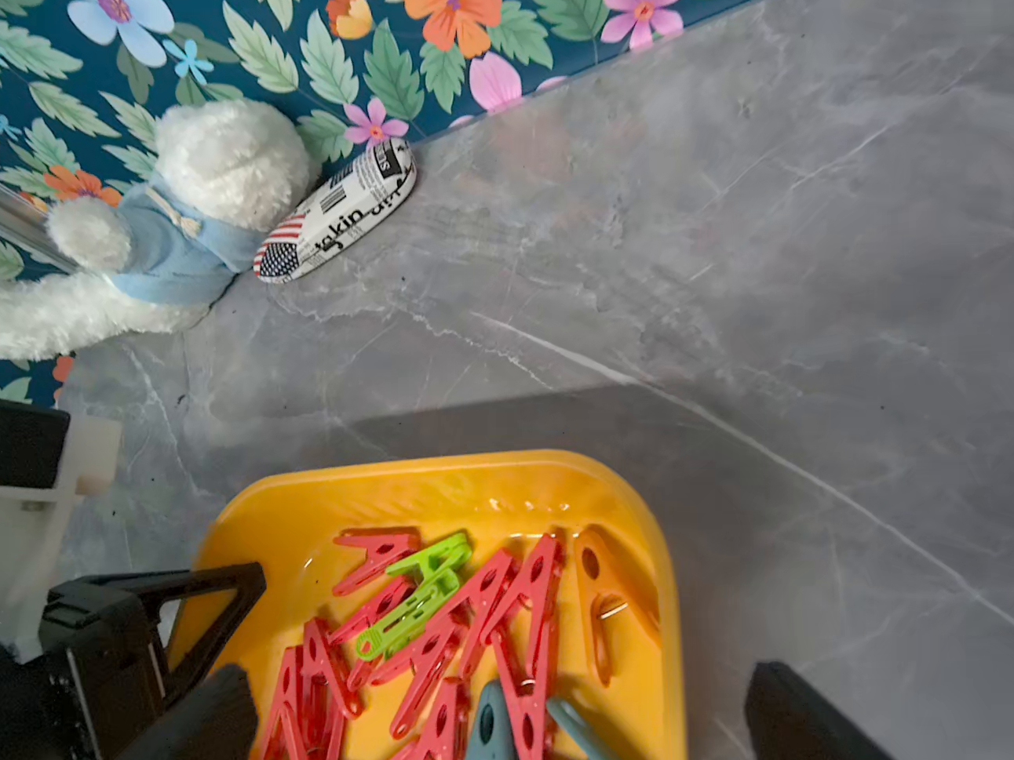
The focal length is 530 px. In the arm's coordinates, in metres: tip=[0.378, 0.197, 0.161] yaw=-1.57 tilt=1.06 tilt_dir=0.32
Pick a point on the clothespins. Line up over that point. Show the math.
Clothespins: pixel (437, 662)
Where the gripper would land: (668, 706)
Offset right in the picture ≈ -0.095 m
Offset up in the picture ≈ 0.015 m
Picture right, in the arm's axes = (cos(yaw), sin(yaw)) = (cos(-1.57), sin(-1.57)) = (0.001, -1.000)
Picture up, in the arm's axes = (-sin(yaw), cos(yaw)) = (1.000, 0.001)
Move = offset right × picture right + offset up × picture up = -0.095 × (0.001, -1.000) + 0.015 × (1.000, 0.001) = (0.015, 0.095) m
New position = tip + move = (0.378, 0.197) + (0.015, 0.095) = (0.393, 0.292) m
Distance to move = √(0.015² + 0.095²) = 0.096 m
Lined up before moving (within 0.02 m)? 0.096 ≥ 0.02, so no
